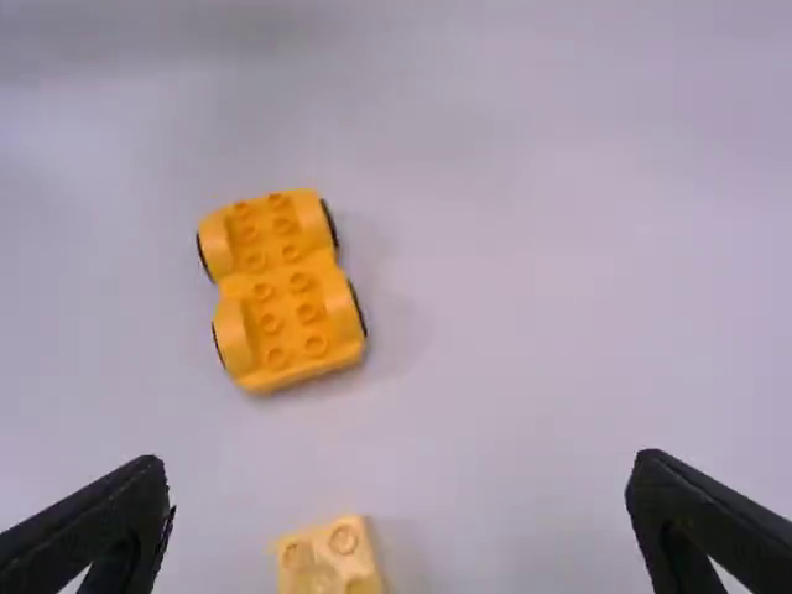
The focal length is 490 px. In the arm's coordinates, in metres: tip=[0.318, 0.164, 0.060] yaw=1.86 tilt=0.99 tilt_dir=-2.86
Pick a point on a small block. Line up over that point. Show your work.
Small block: at (329, 556)
Going straight down, the gripper lands at: (400, 534)
Gap right in the picture ≈ -0.023 m
Gap up in the picture ≈ -0.009 m
Picture right, in the arm's axes = (cos(yaw), sin(yaw)) = (cos(1.86), sin(1.86)) = (-0.285, 0.958)
Picture up, in the arm's axes = (-sin(yaw), cos(yaw)) = (-0.958, -0.285)
Move = gap right · picture right + gap up · picture up = -0.023 · (-0.285, 0.958) + (-0.009) · (-0.958, -0.285) = (0.015, -0.019) m
Target = tip + move = (0.318, 0.164) + (0.015, -0.019) = (0.333, 0.145) m
Distance to move = √(0.015² + (-0.019)²) = 0.024 m
Lined up already (within 0.02 m)? 0.024 ≥ 0.02, so no
